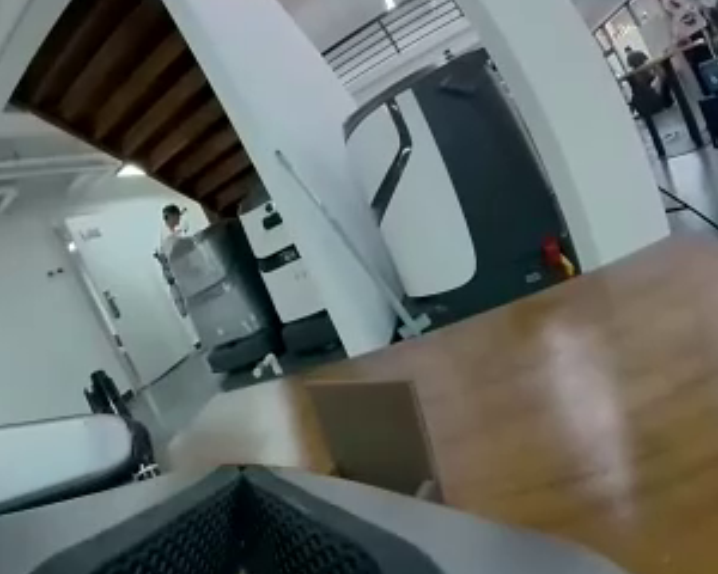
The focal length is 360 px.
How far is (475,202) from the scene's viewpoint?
135.3cm

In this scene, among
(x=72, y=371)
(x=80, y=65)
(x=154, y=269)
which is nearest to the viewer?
(x=80, y=65)

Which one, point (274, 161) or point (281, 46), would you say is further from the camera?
point (281, 46)

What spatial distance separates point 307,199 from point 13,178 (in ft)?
8.74

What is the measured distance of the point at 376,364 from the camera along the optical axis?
2.095 ft

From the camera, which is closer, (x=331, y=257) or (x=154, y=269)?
(x=331, y=257)

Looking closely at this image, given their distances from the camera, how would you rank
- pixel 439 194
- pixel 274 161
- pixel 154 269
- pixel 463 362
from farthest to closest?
pixel 154 269 → pixel 439 194 → pixel 274 161 → pixel 463 362

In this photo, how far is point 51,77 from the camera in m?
1.51

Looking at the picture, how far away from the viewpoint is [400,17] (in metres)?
5.64

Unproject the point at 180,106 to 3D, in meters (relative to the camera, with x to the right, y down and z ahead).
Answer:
(-1.171, -1.283, 2.127)

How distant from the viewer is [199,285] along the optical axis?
2406mm

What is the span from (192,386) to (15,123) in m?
2.61

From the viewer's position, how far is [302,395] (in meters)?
0.64

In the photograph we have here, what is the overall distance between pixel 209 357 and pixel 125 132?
6.219 ft

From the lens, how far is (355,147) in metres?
1.49

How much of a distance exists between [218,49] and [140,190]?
11.649ft

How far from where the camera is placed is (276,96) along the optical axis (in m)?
1.48

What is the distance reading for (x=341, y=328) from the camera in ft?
4.56

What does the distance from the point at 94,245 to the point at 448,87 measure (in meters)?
3.59

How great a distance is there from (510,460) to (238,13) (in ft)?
7.02

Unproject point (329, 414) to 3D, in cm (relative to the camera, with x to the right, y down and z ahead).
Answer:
(-1.8, 8.6, 23.9)

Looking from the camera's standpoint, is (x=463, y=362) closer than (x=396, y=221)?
Yes

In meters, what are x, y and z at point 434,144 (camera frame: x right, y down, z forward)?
(0.296, -0.521, 1.337)
